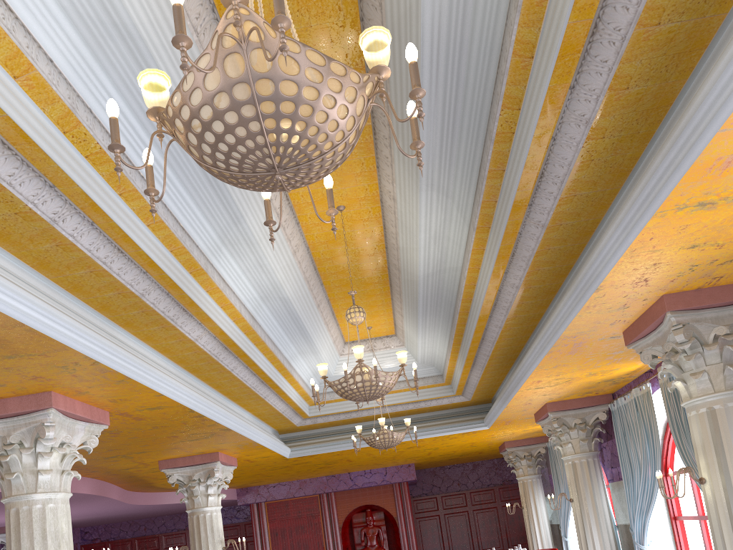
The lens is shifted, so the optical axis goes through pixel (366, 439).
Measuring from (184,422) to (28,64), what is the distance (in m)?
4.93

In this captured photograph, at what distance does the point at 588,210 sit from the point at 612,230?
0.70m

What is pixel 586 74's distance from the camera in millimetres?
3301

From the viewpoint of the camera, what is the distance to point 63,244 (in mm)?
4158

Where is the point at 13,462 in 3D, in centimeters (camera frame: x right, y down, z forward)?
(-328, 21, 569)

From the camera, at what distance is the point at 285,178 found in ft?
7.19

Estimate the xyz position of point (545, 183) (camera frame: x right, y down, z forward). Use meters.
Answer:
(1.27, -1.82, 4.36)

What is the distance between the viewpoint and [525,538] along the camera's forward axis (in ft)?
60.5

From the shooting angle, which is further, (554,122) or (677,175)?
(554,122)

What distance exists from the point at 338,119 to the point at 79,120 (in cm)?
225

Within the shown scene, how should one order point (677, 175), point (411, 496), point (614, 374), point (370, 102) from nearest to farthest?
point (370, 102) < point (677, 175) < point (614, 374) < point (411, 496)

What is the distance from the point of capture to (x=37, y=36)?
310 centimetres

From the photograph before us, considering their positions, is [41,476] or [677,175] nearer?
[677,175]

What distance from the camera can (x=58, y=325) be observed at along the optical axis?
429 cm

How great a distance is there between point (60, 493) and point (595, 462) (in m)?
7.87

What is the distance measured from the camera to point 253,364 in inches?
308

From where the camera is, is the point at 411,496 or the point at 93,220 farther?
the point at 411,496

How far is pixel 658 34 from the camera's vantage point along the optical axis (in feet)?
9.82

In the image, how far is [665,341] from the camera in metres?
5.65

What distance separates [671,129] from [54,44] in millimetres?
3513

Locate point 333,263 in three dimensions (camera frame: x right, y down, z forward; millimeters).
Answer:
(-416, -2199, 7664)

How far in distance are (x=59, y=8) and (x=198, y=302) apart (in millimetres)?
2798

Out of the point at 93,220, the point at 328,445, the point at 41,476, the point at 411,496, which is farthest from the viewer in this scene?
the point at 411,496
